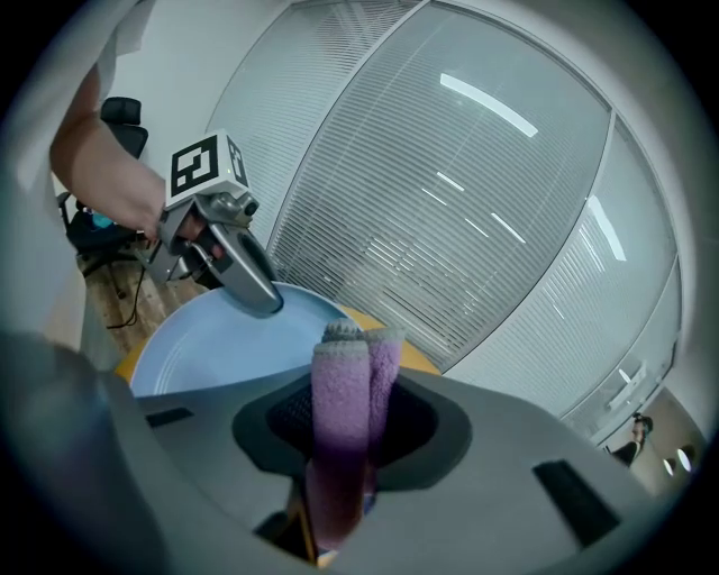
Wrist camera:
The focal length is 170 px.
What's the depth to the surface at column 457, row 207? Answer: Close to 20.5in.
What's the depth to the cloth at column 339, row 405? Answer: Close to 2.5in.
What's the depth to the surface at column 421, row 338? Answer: Close to 28.0in.
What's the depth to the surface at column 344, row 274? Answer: Close to 29.4in.
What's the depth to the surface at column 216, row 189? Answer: Close to 4.6in.
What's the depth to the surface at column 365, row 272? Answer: Close to 27.9in.
